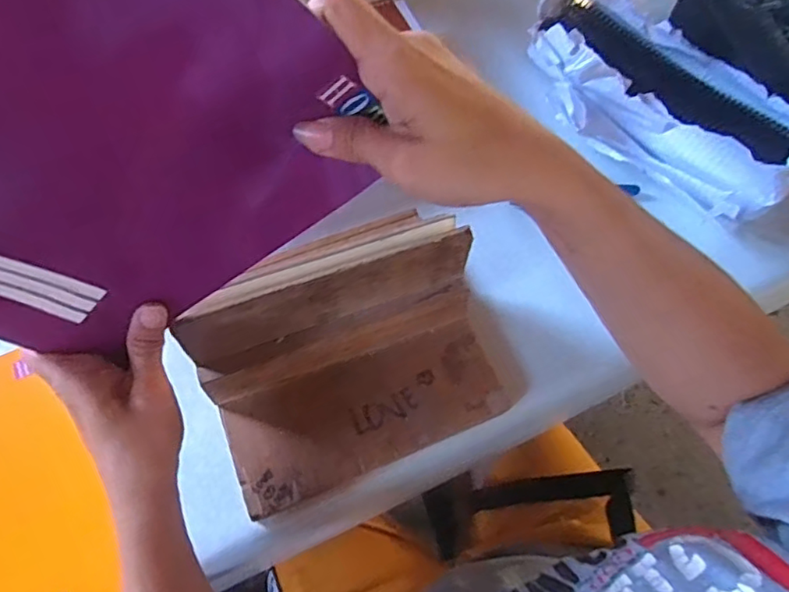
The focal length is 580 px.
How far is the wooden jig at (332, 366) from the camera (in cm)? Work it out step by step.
Endpoints: (184, 352), (471, 230)
Physical size ≈ 22.2 cm
Apparent size = sqrt((471 - 184)^2 + (352 - 230)^2) = 312 px
Distance = focal length * physical size / apparent size = 580 * 22.2 / 312 = 41.3 cm
